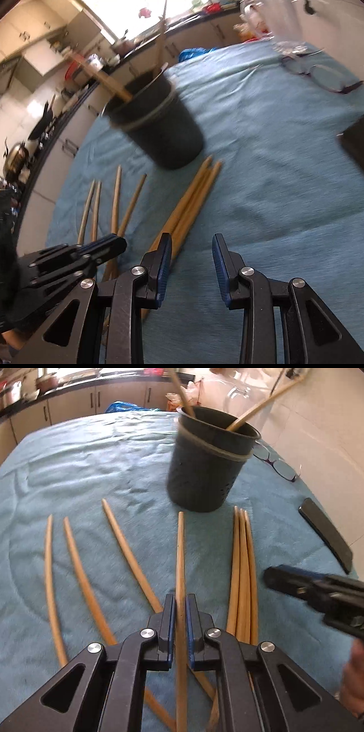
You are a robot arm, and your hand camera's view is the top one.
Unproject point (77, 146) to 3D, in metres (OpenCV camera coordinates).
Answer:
(-0.744, -0.260, 1.045)

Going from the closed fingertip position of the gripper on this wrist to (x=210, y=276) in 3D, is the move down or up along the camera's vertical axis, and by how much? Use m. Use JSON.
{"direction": "down", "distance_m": 0.032}

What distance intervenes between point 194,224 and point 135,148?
0.578 feet

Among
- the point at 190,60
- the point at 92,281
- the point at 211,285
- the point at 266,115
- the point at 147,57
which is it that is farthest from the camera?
the point at 147,57

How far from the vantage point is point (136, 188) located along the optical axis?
8.78 inches

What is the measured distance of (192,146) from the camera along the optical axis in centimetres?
18.8

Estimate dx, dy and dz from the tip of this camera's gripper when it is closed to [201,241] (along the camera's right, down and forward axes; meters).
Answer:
(0.010, 0.007, 0.017)

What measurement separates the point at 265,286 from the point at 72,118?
1.381 m

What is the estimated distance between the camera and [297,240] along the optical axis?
0.103 metres

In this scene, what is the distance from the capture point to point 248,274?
2.78 inches

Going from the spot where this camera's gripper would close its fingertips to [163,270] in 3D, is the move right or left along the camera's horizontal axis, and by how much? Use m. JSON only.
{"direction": "left", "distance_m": 0.018}

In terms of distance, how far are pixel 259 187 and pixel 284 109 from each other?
0.113 metres

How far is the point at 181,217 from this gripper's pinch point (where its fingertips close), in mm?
38

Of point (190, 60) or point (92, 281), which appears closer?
point (92, 281)

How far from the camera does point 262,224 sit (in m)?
0.125

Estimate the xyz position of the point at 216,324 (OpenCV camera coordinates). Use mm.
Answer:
(25, 109, 98)

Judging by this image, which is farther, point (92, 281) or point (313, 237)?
point (313, 237)

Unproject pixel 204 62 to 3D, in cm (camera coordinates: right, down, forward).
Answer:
(5.1, -30.2, 35.4)

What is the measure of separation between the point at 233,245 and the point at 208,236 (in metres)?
0.024

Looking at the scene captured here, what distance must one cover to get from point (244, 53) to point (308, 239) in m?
0.398

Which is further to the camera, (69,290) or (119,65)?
(119,65)

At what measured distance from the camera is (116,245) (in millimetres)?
158

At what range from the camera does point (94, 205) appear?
261 millimetres

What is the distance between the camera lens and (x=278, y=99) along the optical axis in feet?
0.595

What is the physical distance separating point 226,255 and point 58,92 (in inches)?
83.48

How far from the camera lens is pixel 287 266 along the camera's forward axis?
97 millimetres

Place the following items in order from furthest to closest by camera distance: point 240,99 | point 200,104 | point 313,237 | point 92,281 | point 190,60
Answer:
point 190,60 → point 200,104 → point 240,99 → point 313,237 → point 92,281
